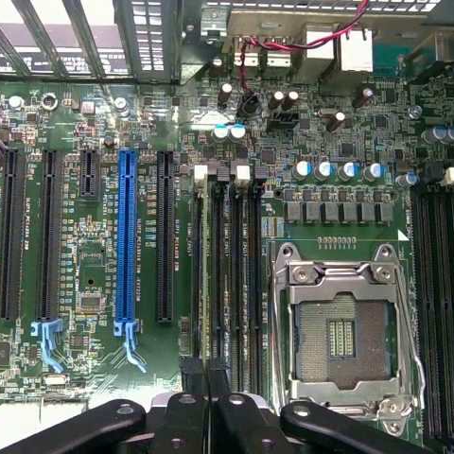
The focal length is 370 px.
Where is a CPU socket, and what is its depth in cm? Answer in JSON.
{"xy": [344, 352], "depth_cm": 19.9}
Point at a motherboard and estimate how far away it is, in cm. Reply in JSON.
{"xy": [145, 215], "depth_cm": 20.5}
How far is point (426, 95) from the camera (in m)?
0.219
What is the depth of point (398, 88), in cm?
21.9
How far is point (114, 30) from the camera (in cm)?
16.8
